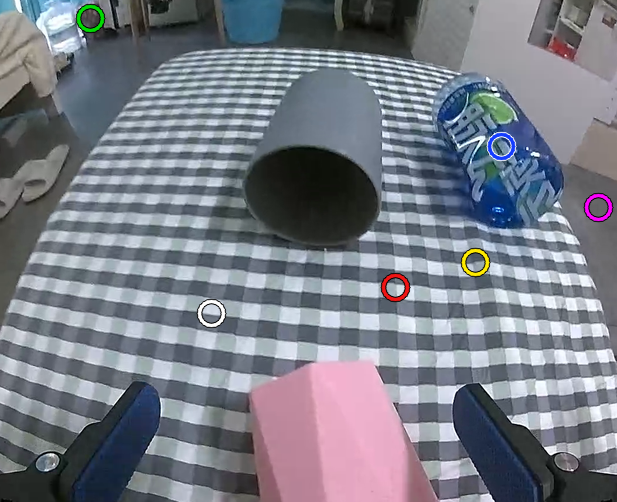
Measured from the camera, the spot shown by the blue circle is 18.7 centimeters away.
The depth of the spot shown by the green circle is 184.7 centimeters.
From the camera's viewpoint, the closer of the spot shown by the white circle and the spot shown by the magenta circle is the spot shown by the white circle.
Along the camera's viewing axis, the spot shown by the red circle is 19.3 centimeters out.
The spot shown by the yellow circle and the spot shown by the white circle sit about 15.6 centimeters from each other.
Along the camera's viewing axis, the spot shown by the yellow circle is 20.4 centimeters out.
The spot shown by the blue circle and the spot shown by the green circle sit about 287.6 centimeters from each other.
